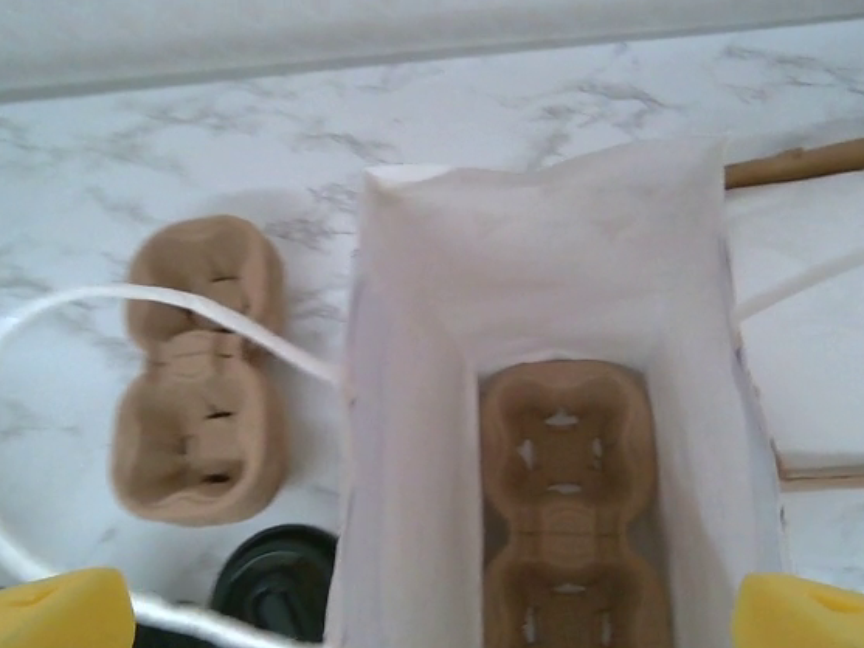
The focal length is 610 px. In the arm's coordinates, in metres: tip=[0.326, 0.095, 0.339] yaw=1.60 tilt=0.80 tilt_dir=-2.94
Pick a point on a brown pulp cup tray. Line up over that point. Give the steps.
Brown pulp cup tray: at (568, 442)
Going straight down, the gripper lands at: (521, 596)
Offset right in the image ≈ 0.036 m
Offset up in the image ≈ 0.097 m
Image right, in the arm's axes = (cos(yaw), sin(yaw)) = (cos(1.60), sin(1.60)) = (-0.029, 1.000)
Image up, in the arm's axes = (-sin(yaw), cos(yaw)) = (-1.000, -0.029)
Move = offset right × image right + offset up × image up = 0.036 × (-0.029, 1.000) + 0.097 × (-1.000, -0.029) = (-0.098, 0.033) m
Goal = tip + move = (0.326, 0.095) + (-0.098, 0.033) = (0.228, 0.128) m
Distance to move = √((-0.098)² + 0.033²) = 0.103 m
Lined up to begin with (within 0.02 m)? 0.103 ≥ 0.02, so no
